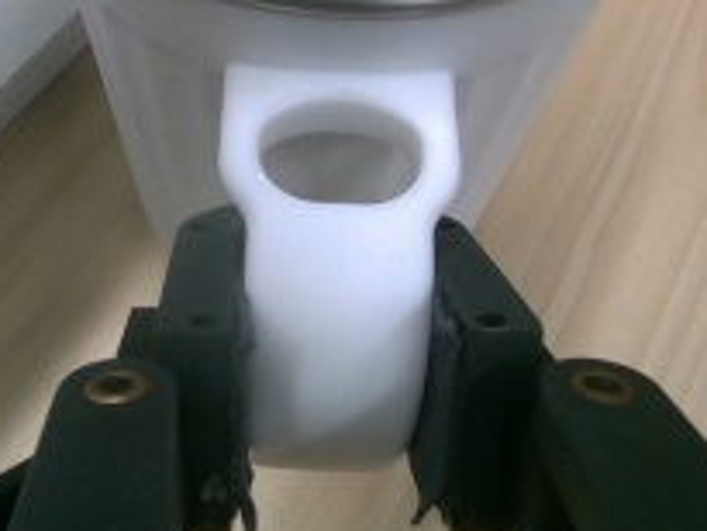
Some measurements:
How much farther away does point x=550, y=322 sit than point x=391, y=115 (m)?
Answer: Around 0.084m
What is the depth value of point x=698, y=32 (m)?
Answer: Around 0.224m
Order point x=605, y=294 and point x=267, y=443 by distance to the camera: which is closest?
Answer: Point x=267, y=443
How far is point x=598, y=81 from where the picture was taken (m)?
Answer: Around 0.211m
